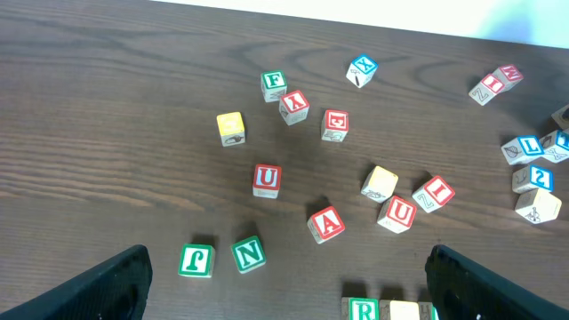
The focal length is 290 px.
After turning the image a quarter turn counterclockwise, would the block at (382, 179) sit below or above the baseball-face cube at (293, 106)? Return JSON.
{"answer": "above"}
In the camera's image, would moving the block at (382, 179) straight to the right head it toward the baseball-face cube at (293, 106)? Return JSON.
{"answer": "no"}
